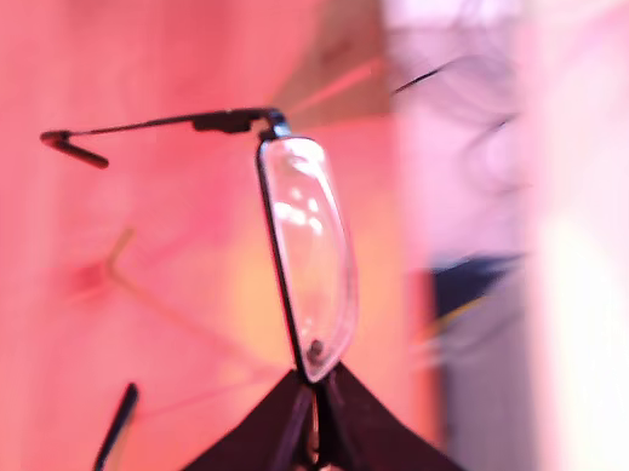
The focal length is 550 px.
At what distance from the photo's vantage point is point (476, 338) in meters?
0.254

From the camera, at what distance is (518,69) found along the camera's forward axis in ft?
0.973

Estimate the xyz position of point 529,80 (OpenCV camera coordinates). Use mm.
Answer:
(112, -81, 294)

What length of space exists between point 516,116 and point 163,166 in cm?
18.3

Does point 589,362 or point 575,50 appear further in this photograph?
point 575,50

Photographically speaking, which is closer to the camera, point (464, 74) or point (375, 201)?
point (375, 201)

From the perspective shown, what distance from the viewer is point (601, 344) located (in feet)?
0.840

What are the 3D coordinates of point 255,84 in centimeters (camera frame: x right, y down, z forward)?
(-3.1, -7.9, 28.9)

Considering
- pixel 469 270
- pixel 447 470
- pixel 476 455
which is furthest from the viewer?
pixel 469 270

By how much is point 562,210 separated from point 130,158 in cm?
21.4

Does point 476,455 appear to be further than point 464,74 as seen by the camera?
No

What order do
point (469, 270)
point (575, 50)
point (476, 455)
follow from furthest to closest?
point (575, 50) > point (469, 270) > point (476, 455)

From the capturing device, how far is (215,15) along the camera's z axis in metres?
0.301

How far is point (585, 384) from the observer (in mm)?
250

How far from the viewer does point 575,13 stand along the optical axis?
12.05 inches

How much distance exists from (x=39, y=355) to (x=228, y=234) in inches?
3.86

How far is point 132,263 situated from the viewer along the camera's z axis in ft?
0.828

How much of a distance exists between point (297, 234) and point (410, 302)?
6.30 inches

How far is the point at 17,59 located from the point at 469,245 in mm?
248

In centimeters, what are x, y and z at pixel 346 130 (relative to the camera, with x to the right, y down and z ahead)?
(1.6, -5.4, 28.4)

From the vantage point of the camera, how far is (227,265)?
0.839 feet

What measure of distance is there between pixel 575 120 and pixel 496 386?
0.464ft

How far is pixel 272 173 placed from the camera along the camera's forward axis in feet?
0.351
